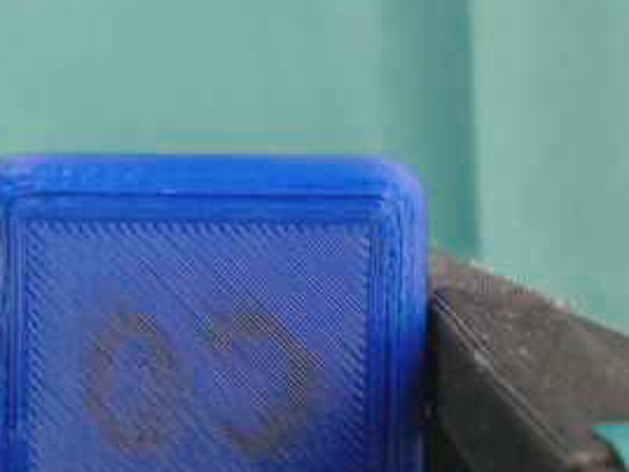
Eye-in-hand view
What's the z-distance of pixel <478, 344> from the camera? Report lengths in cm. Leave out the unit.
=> 13.1
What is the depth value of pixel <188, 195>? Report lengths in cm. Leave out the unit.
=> 13.6
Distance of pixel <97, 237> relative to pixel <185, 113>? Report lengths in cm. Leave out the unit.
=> 29.3
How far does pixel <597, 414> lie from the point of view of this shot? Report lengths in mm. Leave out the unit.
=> 112
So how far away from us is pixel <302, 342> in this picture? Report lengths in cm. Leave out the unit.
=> 13.7
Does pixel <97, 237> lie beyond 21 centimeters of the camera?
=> No.
